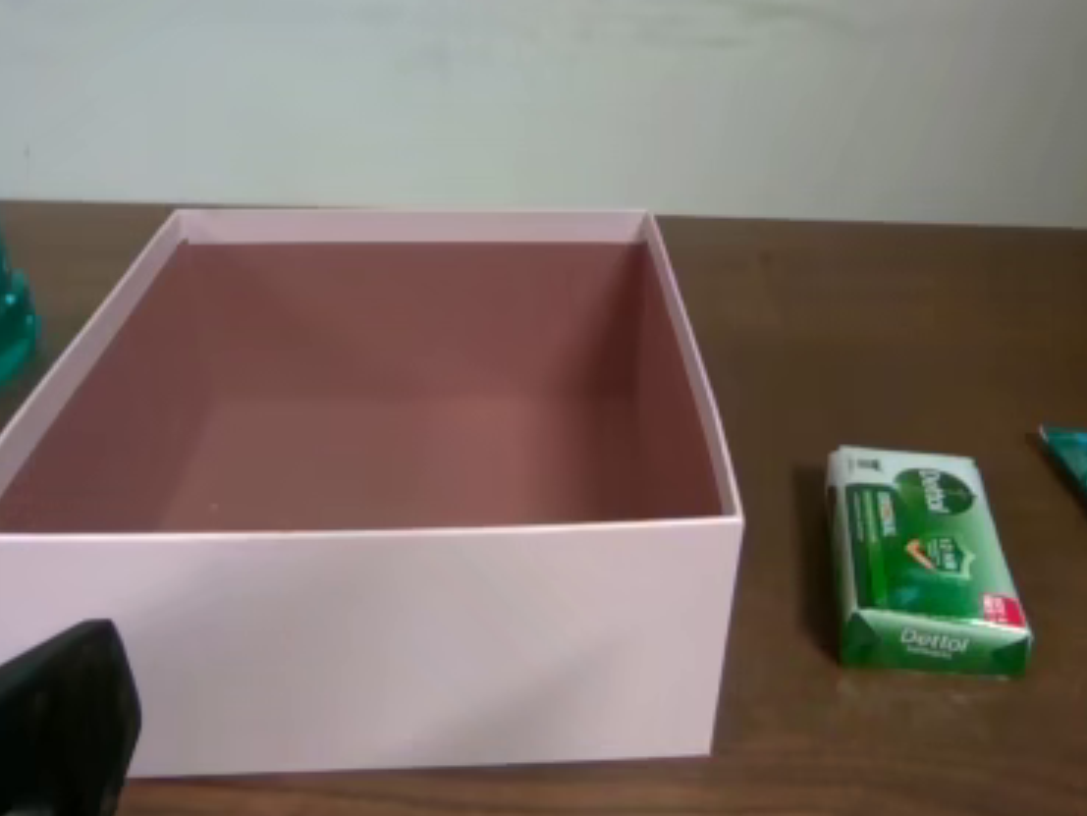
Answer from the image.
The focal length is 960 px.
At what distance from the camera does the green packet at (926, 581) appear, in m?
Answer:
0.307 m.
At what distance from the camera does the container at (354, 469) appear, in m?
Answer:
0.391 m.
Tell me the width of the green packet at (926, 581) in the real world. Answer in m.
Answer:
0.054 m.
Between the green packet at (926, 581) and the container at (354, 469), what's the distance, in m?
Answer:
0.222 m.
